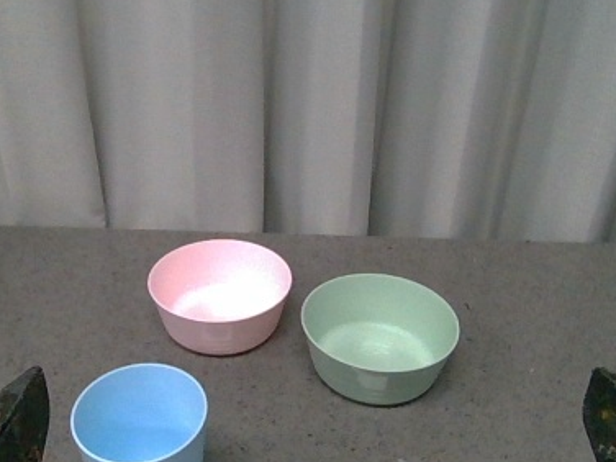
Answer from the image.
Input: what depth is pixel 543,412 at
Answer in a sentence.
Output: The camera depth at pixel 543,412 is 49.3 cm.
Input: How distant is pixel 364,84 from pixel 212,190? Answer in a sentence.
Output: A string stretched from pixel 212,190 to pixel 364,84 would measure 18.9 cm.
Input: For this photo, is pixel 212,190 or pixel 182,398 closer to the camera? Answer in a sentence.
Output: Comparing how far pixel 212,190 and pixel 182,398 are from the camera, the nearer is pixel 182,398.
Input: At what distance from the camera does pixel 364,84 appear? Answer in a sentence.
Output: The distance from the camera to pixel 364,84 comes out to 62.9 cm.
Input: Could you estimate how far pixel 449,200 is from the camera? Answer in a sentence.
Output: Pixel 449,200 lies at roughly 70.8 cm from the camera.
Input: the depth at pixel 515,7? Answer in a sentence.
Output: Pixel 515,7 appears at a camera distance of 62.6 cm.
Input: Could you estimate how far pixel 357,425 is from the camera? Answer in a sentence.
Output: From the look of it, pixel 357,425 is 47.2 cm from the camera.
Input: distance between pixel 357,425 and pixel 543,412? Answer in a sentence.
Output: Between pixel 357,425 and pixel 543,412, the distance is 13.9 cm.
